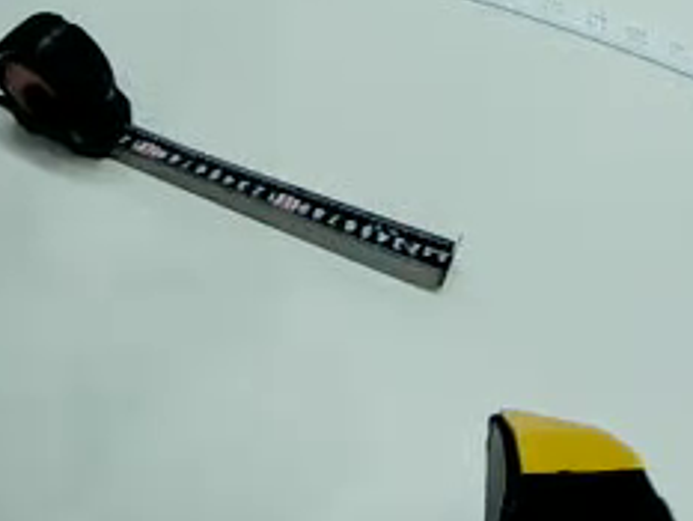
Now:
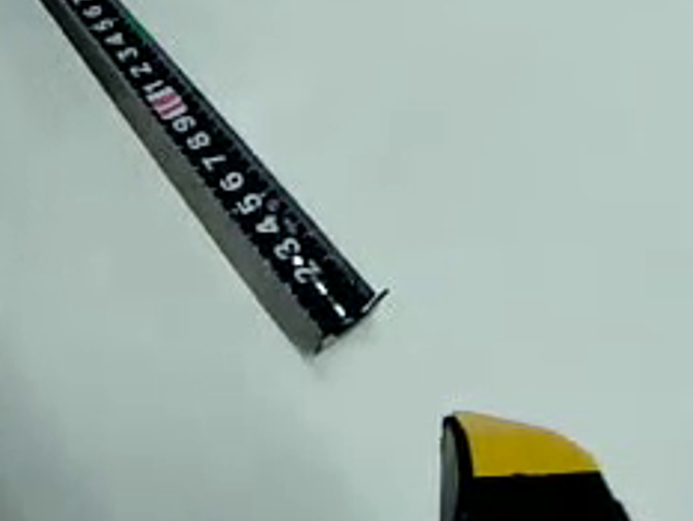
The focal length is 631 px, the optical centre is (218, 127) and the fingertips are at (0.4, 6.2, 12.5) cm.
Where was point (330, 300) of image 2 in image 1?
[436, 254]
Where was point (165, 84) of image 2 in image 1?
[277, 193]
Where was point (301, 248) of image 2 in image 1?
[406, 240]
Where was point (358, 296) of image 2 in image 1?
[447, 246]
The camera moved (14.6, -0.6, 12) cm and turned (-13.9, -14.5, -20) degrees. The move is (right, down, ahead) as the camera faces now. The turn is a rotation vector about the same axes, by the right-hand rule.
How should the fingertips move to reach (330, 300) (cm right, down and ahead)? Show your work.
In image 1: (436, 254)
Lens distortion: significant, but it mostly cancels in the depth
With the camera's turn undone = (436, 254) rotated by (13.9, 14.5, 20) degrees = (584, 209)
Shift in x = 584 - 330 = 254 px
Pixels from centre = 584 - 218 = 366 px
Depth = (focal length × move right - pixels from centre × move ahead) / shift = (631 × 14.6 - 366 × 12) / 254 = (9212.6 - 4392) / 254 = 4820.6 / 254 = 19.0 cm
Right of the camera ≈ 3.5 cm
Down from the camera ≈ 5.4 cm
Offset = (right, down, depth) - fingertips = (3.5, 5.4, 19.0) - (0.4, 6.2, 12.5) = (3.1, -0.8, 6.5) cm
If I closed now, would that point be between the fingertips? no
